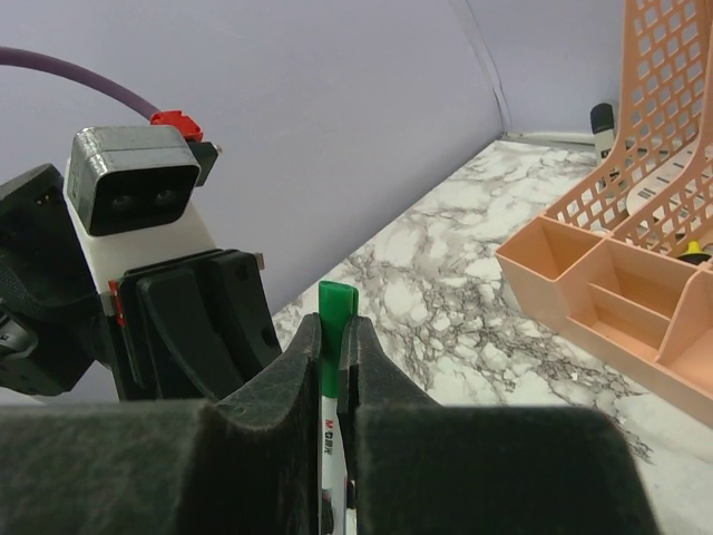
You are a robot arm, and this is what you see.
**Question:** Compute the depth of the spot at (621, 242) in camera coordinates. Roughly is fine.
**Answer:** 36cm

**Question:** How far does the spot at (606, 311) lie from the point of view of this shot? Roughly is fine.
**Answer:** 39cm

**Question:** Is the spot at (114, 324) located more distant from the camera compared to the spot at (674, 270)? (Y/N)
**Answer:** N

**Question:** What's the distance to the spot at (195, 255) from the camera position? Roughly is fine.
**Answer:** 21cm

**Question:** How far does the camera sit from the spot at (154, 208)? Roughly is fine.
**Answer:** 19cm

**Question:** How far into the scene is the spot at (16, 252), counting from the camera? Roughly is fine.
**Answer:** 22cm

